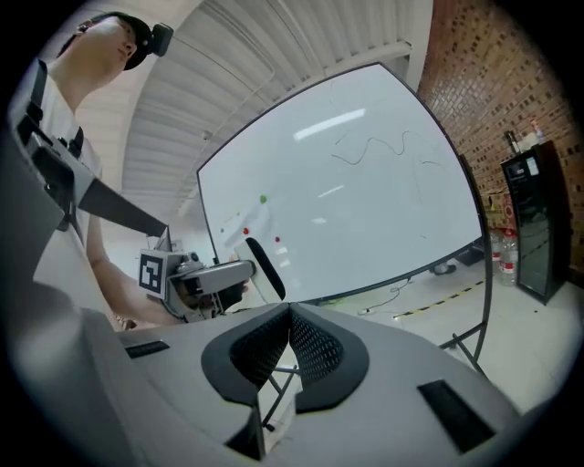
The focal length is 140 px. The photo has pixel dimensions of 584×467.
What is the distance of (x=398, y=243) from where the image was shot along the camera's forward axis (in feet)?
1.33

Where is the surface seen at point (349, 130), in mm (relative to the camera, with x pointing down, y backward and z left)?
(-389, -437, -220)

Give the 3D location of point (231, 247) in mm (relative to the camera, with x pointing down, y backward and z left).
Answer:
(84, -680, 321)

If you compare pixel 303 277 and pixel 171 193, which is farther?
pixel 171 193

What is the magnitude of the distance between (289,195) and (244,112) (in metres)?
1.82

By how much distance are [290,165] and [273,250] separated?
0.37 metres

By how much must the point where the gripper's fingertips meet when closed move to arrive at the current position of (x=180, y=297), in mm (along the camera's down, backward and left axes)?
(38, -40, 148)

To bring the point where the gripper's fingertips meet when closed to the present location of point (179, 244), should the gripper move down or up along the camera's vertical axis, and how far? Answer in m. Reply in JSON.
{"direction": "down", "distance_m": 0.252}

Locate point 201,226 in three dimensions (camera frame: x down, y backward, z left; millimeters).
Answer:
(-133, -3257, 2433)

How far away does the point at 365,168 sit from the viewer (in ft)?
1.42

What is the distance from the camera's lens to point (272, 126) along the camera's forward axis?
0.56m

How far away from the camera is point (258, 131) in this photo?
0.58 m

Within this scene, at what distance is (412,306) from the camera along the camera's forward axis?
0.71 metres

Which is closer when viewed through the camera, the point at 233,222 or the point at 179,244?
the point at 233,222

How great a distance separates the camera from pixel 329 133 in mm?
466

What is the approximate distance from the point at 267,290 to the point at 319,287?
0.39m

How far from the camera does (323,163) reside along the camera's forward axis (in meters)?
0.49

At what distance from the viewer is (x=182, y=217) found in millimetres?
2903

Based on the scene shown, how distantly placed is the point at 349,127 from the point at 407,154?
0.794 feet

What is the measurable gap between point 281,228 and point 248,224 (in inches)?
6.78

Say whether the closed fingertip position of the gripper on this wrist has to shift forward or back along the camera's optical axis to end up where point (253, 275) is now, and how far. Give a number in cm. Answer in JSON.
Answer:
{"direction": "forward", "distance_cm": 7.3}

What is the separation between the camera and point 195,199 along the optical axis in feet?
8.69

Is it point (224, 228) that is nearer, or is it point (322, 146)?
point (322, 146)

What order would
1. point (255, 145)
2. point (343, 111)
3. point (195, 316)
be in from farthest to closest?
1. point (255, 145)
2. point (343, 111)
3. point (195, 316)

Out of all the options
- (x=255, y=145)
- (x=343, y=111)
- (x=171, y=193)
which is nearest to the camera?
(x=343, y=111)

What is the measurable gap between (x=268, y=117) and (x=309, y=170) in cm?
38.1

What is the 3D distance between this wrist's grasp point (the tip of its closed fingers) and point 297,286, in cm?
47.9
